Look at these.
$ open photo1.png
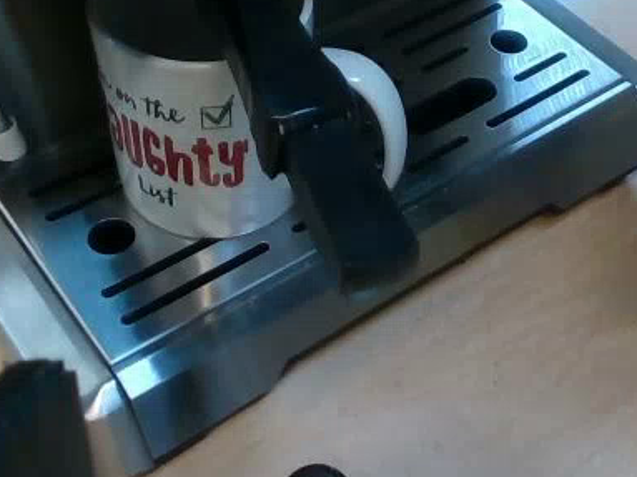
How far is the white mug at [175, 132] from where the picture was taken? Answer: 36.2 cm
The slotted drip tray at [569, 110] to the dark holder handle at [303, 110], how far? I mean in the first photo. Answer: 24.3 cm
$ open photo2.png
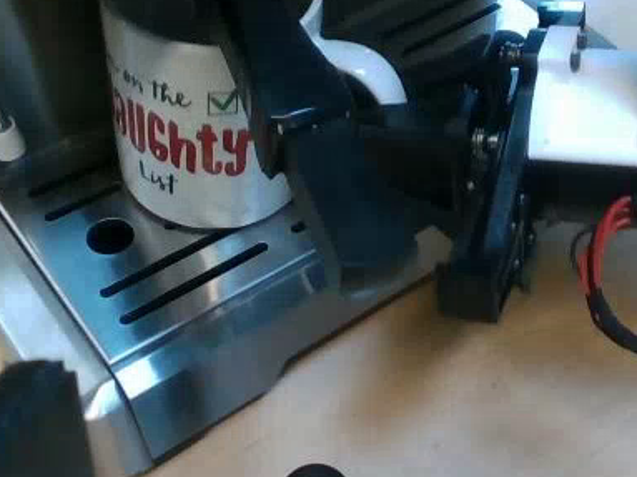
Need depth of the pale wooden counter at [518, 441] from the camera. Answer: 41.9 cm
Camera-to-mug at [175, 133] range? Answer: 36.7 cm
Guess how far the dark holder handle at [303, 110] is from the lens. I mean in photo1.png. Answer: 25.7 cm
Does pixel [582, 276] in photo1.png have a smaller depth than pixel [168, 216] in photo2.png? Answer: no
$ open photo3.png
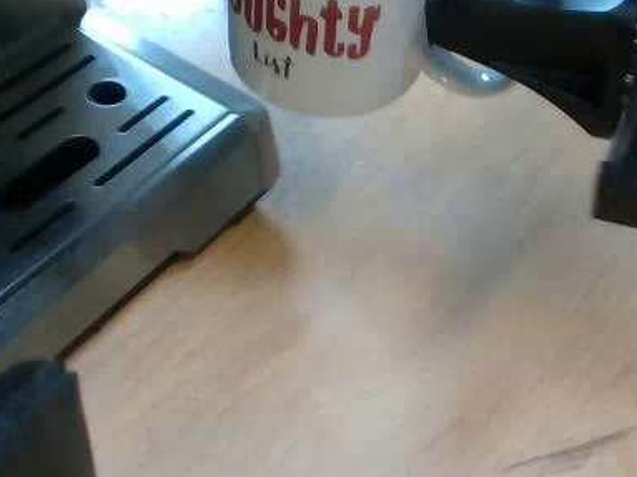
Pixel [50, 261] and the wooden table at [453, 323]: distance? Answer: 18.9 cm
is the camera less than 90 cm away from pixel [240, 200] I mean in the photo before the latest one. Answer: yes
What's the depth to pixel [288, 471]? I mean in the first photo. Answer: 40.9 cm
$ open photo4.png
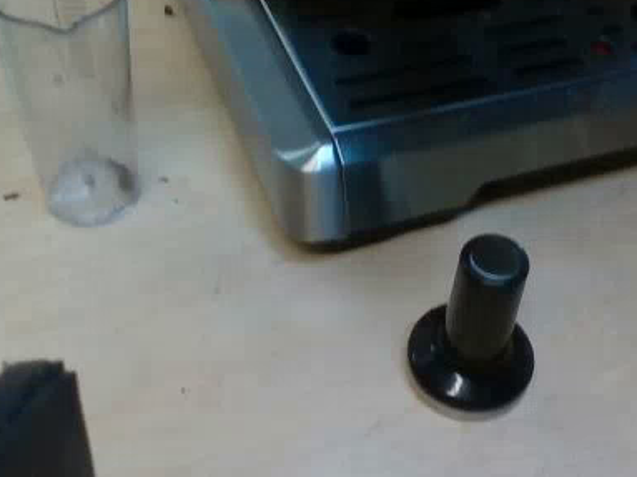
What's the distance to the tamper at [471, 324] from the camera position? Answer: 36.2 cm
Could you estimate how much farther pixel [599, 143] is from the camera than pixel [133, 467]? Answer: 7.9 cm
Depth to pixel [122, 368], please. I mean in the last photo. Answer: 39.4 cm
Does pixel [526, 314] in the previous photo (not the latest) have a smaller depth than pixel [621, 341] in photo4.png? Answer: no
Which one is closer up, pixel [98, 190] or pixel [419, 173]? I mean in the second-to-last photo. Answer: pixel [98, 190]
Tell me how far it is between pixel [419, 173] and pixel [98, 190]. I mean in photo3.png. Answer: 18.7 cm
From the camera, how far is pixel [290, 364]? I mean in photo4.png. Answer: 39.8 cm
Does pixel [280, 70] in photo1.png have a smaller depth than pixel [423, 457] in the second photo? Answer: yes
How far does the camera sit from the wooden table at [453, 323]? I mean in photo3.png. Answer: 48.6 cm
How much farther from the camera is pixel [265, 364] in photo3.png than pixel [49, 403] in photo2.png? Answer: 35.3 cm
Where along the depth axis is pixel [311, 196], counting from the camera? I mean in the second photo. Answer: 24.6 cm
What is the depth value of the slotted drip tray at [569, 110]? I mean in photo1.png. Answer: 46.6 cm
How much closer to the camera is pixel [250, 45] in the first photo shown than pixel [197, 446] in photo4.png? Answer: 9.9 cm
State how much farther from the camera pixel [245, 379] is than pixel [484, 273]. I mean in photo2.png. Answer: 10.2 cm
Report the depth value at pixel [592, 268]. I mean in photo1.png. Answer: 47.8 cm
